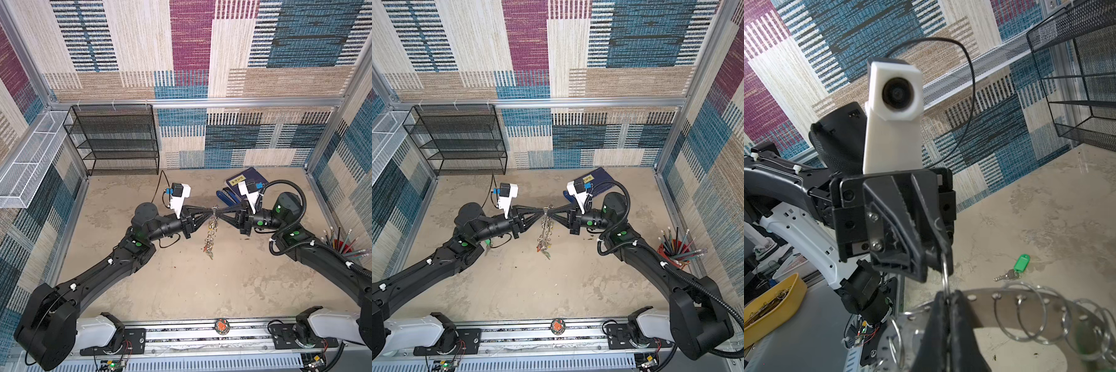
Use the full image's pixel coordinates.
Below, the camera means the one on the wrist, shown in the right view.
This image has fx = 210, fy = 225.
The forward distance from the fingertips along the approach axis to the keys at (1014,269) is 26.1cm.
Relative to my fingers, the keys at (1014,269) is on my right.
